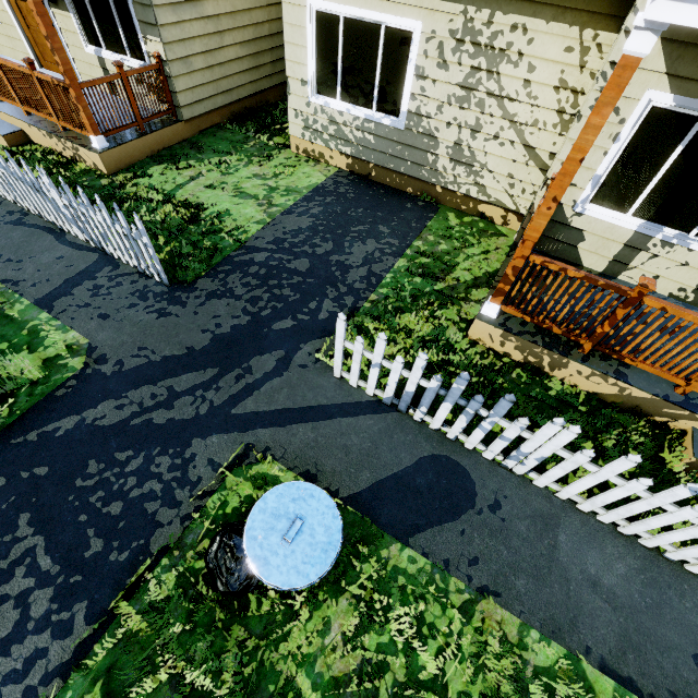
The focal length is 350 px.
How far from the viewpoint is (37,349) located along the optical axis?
14.0 ft

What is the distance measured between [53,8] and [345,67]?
21.0ft

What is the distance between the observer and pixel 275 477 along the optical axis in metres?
3.53

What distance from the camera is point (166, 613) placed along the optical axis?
2.81 m

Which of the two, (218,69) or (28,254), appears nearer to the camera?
(28,254)

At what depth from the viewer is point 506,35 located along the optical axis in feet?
15.3

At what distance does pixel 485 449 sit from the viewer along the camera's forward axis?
3.71 metres

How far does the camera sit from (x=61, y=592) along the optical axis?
290cm

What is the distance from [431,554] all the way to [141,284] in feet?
16.5

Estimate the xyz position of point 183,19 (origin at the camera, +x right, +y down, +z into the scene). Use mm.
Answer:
(-3074, -6137, 6492)

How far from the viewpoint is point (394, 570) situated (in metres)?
3.11

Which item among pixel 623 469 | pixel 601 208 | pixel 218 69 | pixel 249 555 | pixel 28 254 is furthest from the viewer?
pixel 218 69

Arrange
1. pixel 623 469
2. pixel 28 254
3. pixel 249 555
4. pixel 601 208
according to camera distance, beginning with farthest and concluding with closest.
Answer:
1. pixel 28 254
2. pixel 601 208
3. pixel 623 469
4. pixel 249 555

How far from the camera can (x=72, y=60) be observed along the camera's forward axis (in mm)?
7820

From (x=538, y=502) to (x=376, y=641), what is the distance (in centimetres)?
202

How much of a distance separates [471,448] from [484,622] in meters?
1.51

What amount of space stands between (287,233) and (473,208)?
11.3 ft

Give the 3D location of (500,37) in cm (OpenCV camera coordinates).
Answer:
(203, -419, 470)

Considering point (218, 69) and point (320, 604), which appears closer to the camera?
point (320, 604)

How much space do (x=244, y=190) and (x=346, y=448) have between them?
209 inches

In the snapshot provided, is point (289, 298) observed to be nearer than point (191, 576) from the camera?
No

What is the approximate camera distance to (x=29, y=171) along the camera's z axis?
191 inches

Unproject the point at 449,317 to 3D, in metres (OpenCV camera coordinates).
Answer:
(1.43, -0.44, 4.94)
